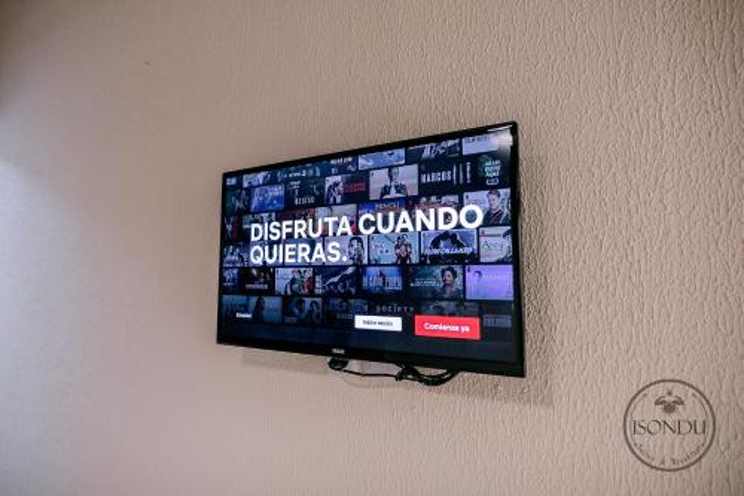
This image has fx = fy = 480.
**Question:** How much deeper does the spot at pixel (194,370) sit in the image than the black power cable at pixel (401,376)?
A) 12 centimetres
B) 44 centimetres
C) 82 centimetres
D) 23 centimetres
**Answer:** B

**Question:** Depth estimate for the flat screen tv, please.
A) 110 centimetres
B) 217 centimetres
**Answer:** A

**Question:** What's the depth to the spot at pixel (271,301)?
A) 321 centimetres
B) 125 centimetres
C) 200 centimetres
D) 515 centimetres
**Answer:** B

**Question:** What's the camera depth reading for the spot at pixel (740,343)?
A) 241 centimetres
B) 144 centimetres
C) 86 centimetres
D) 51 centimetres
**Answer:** C

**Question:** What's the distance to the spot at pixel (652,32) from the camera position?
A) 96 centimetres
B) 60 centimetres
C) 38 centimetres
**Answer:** A

